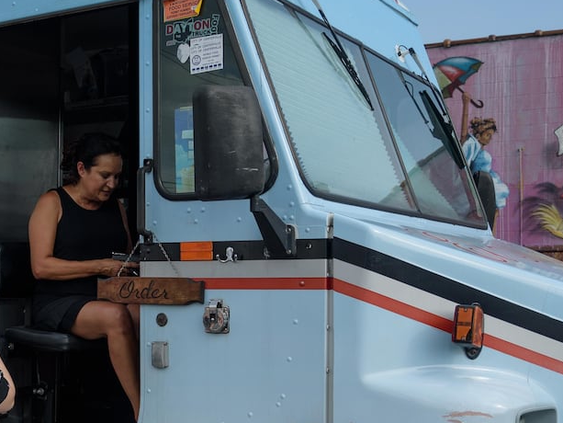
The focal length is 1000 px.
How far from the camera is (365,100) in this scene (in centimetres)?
430

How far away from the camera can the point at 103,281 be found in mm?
3804

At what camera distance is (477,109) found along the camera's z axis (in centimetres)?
1679

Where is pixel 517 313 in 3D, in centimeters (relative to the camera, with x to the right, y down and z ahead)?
(74, 33, 336)

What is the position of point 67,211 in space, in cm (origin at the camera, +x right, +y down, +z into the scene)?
(-96, 0, 445)

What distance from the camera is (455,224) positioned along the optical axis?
451cm

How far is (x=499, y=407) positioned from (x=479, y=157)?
9.85 ft

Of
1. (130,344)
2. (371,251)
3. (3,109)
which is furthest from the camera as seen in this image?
(3,109)

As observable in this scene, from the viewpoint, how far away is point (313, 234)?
11.1 feet

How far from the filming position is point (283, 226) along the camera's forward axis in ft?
11.1

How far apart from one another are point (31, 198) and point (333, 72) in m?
1.81

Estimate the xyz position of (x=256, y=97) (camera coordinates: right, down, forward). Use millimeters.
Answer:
(-91, -387, 3539)

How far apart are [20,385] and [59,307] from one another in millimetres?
504

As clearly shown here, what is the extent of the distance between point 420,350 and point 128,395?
1361 millimetres

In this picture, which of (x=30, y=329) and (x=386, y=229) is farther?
(x=30, y=329)

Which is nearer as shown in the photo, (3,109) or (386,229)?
(386,229)

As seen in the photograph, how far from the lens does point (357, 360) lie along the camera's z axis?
10.7 feet

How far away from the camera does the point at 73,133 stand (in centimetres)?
557

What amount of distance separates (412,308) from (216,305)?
0.68 metres

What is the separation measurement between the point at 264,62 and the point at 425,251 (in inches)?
34.4

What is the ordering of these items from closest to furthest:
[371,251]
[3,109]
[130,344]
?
[371,251]
[130,344]
[3,109]

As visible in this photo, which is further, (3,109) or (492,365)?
(3,109)

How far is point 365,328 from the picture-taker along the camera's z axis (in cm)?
327
